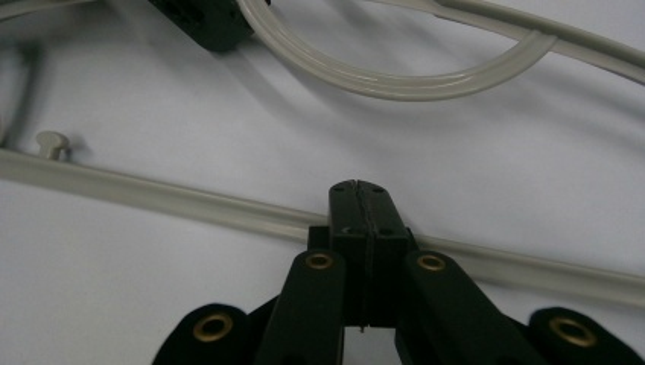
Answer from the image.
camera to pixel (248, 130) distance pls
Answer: about 13.7 centimeters
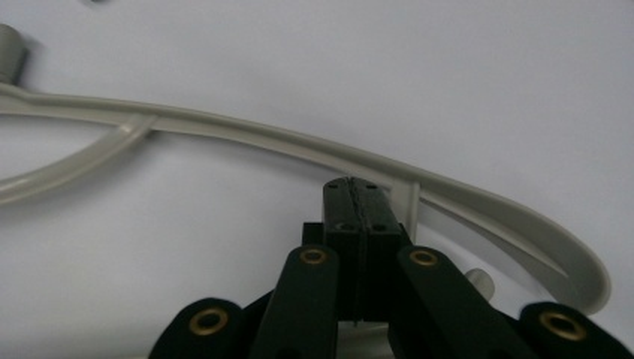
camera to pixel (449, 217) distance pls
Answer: about 12.8 centimeters
